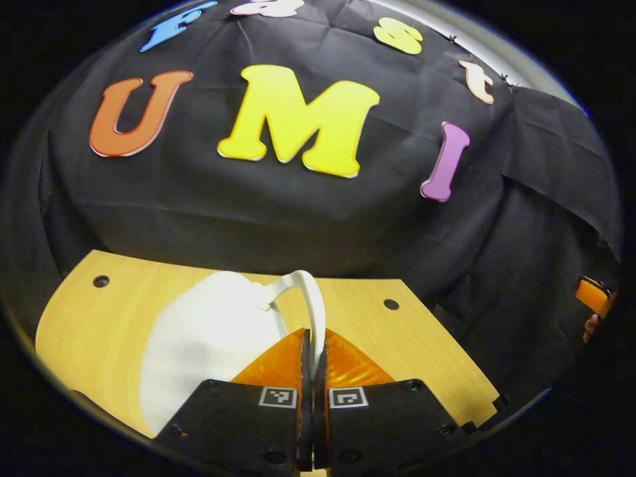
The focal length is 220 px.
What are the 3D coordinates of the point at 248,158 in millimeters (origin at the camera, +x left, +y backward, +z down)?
(156, -430, -207)

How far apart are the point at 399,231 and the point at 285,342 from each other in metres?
0.59

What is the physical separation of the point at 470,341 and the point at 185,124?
1642mm

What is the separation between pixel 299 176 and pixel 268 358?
1.486ft

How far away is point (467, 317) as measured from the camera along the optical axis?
789mm

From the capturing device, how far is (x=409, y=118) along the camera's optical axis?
1.541 feet

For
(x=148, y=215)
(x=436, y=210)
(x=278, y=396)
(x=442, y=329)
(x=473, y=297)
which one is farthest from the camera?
(x=473, y=297)

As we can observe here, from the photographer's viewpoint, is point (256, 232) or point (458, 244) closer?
point (256, 232)

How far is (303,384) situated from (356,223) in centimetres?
53.2

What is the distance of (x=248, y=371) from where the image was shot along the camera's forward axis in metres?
0.08

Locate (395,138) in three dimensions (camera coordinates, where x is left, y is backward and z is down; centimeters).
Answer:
(-20.8, -48.8, -30.9)

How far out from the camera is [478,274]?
73.4cm

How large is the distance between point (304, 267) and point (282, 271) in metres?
0.07

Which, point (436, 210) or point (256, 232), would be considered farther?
point (436, 210)

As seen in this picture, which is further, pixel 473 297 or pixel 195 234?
pixel 473 297

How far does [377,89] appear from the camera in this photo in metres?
0.41

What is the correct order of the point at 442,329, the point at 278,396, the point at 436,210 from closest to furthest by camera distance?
the point at 278,396, the point at 442,329, the point at 436,210

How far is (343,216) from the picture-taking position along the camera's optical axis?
0.56 metres

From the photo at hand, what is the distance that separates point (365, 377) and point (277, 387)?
0.04m

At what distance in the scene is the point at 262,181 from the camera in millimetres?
463

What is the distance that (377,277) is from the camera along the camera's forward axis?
0.72 metres

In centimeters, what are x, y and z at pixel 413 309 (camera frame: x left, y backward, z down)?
(-30.4, -58.9, 25.5)

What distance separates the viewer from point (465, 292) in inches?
30.44
